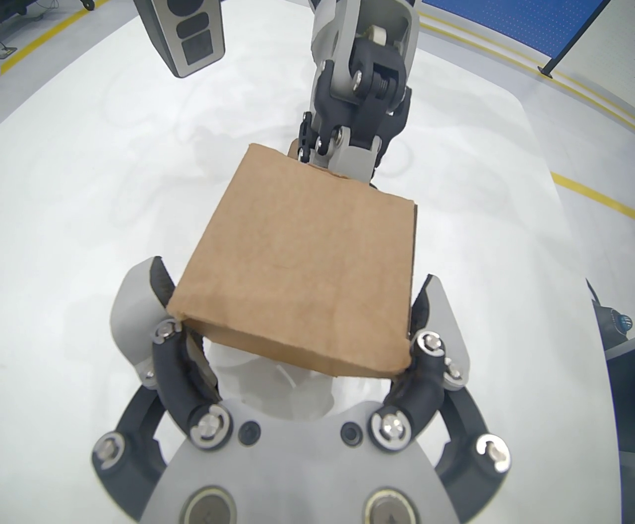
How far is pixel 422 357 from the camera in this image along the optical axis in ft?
0.258

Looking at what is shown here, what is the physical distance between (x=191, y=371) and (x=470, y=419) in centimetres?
8.8

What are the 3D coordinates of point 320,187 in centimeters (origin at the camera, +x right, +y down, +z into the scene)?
(0.8, -3.4, 10.5)

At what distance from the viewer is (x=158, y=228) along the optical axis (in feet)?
0.549

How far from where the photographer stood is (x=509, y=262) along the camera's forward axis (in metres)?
0.221

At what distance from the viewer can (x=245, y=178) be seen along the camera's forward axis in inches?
3.99

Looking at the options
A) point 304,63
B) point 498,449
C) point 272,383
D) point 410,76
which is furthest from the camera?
point 410,76

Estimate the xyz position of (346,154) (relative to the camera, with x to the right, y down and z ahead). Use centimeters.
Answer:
(2.0, -5.2, 11.0)

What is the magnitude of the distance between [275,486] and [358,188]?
0.107 m

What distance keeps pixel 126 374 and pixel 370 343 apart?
0.446 feet

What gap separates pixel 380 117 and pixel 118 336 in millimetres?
136

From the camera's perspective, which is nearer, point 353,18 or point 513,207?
point 353,18

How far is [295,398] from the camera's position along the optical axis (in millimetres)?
140

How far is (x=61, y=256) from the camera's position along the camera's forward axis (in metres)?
0.146

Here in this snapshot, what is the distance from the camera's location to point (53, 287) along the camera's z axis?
13.8 cm

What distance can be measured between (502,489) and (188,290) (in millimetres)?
226

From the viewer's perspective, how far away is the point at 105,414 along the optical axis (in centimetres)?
11.9

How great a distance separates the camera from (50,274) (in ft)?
0.460

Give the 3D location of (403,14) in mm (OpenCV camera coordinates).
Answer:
(46, -115, 100)

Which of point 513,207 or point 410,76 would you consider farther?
point 410,76

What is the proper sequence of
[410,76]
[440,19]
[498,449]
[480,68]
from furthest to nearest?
1. [440,19]
2. [480,68]
3. [410,76]
4. [498,449]

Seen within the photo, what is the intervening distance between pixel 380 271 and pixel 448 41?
3.049 m

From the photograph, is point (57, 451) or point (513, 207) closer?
point (57, 451)
